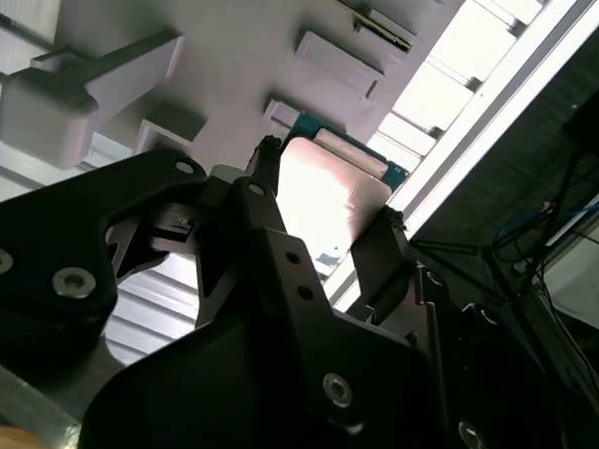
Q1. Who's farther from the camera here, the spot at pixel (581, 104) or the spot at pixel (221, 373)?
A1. the spot at pixel (581, 104)

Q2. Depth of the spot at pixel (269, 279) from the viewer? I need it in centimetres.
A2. about 7.9 cm

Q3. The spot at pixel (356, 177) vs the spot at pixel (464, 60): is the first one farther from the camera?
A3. no

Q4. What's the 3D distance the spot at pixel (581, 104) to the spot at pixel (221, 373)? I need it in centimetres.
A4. about 132.3 cm

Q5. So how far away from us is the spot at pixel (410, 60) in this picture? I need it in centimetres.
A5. about 25.4 cm

